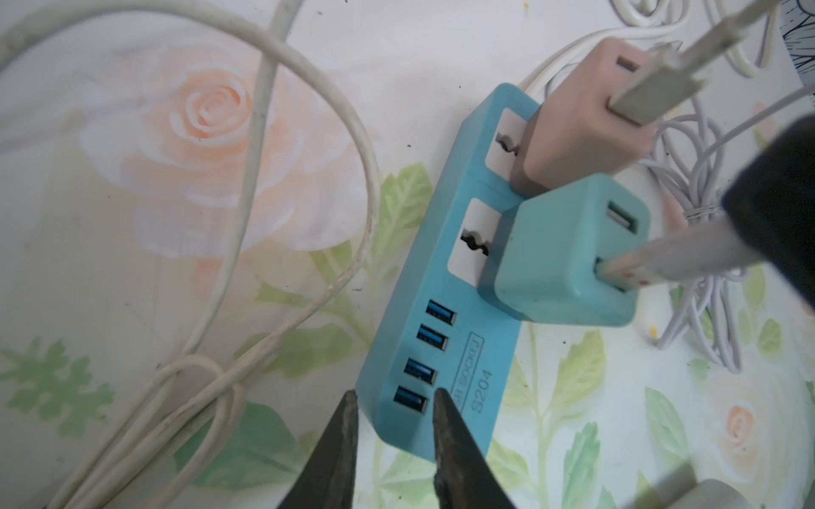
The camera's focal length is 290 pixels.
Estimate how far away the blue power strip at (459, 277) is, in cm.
11.9
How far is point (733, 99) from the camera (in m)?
0.268
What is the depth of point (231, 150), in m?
0.126
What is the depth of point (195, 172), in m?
0.121
